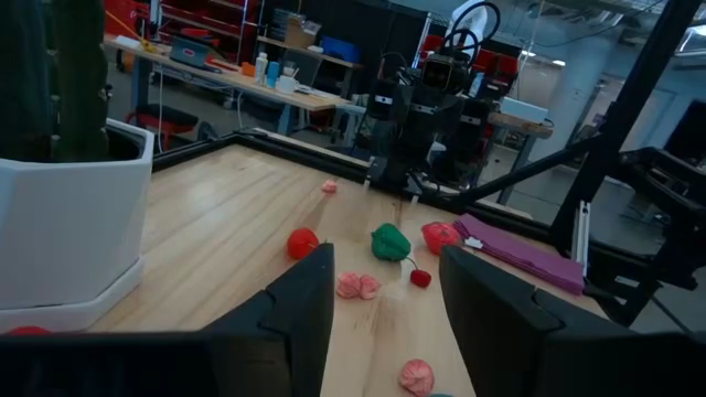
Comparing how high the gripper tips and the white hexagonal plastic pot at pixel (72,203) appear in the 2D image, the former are lower.
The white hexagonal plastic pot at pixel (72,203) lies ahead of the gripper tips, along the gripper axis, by 12.0 centimeters.
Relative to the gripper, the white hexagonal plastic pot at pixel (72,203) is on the left.
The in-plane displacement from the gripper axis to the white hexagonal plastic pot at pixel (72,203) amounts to 19.6 centimeters to the left and 2.5 centimeters down.
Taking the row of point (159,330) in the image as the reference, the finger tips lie above it.
